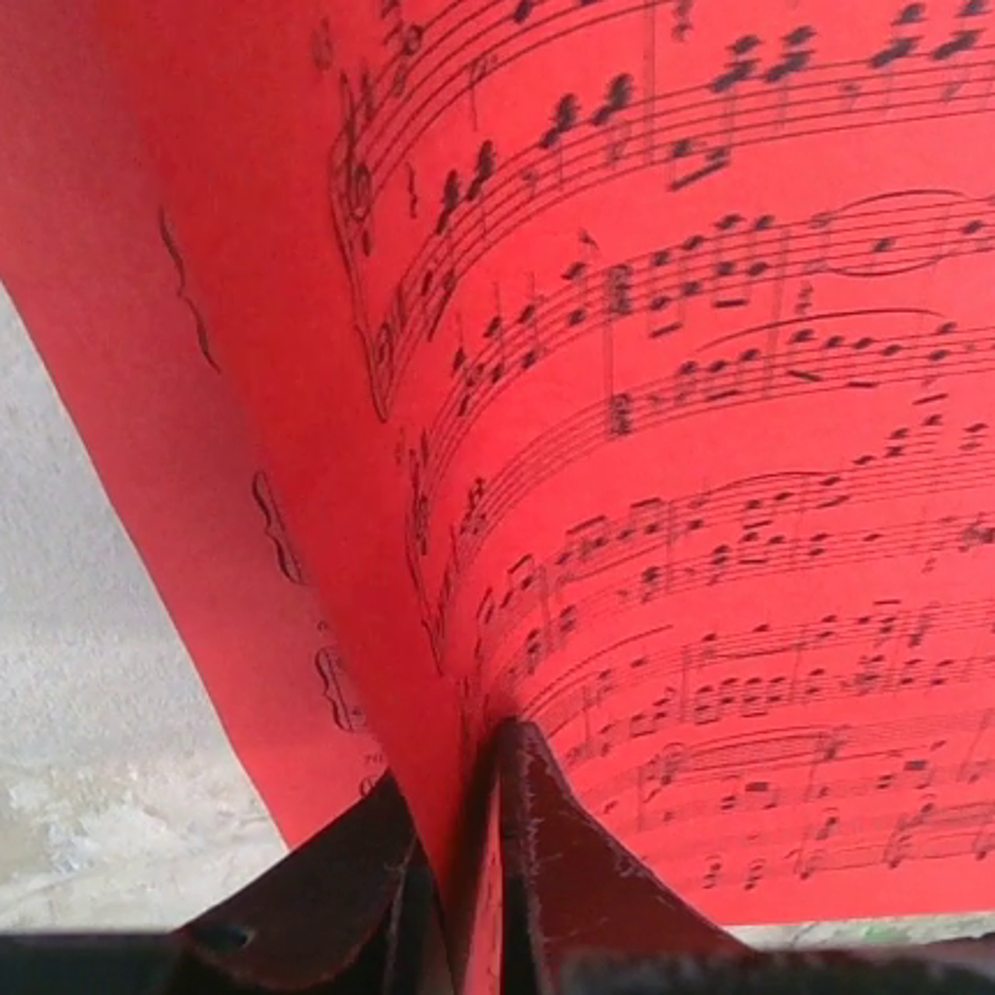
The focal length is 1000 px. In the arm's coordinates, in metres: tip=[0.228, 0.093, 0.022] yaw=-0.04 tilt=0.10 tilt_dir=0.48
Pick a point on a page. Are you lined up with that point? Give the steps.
Page: pixel (1, 68)
Spot straight below the gripper: (480, 640)
Error right in the picture ≈ -0.042 m
Error up in the picture ≈ 0.089 m
Picture right, in the arm's axes = (cos(yaw), sin(yaw)) = (cos(-0.04), sin(-0.04)) = (0.999, -0.040)
Picture up, in the arm's axes = (-sin(yaw), cos(yaw)) = (0.040, 0.999)
Move = error right × picture right + error up × picture up = -0.042 × (0.999, -0.040) + 0.089 × (0.040, 0.999) = (-0.038, 0.091) m
New position = tip + move = (0.228, 0.093) + (-0.038, 0.091) = (0.190, 0.184) m
Length of the move = √((-0.038)² + 0.091²) = 0.099 m
Lined up (within 0.02 m)? 0.099 ≥ 0.02, so no
